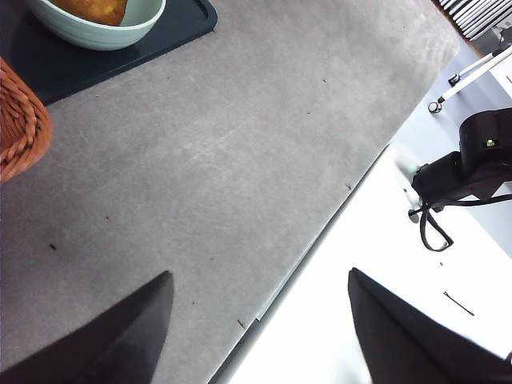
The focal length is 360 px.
- If the bowl near (86, 34) were pushed directly away from the centre of the photo, which way would it move in the image, right or left?
- Left.
- From the wrist camera's view, on which side of the gripper, right or left, could another object sit without sharing the brown oval fruit near (107, 12)'s side?
- Right.
- If the robot's rightward approach in the camera view was meant to end in line with the brown oval fruit near (107, 12), which error did it make, overshot or stopped short?
- Overshot.
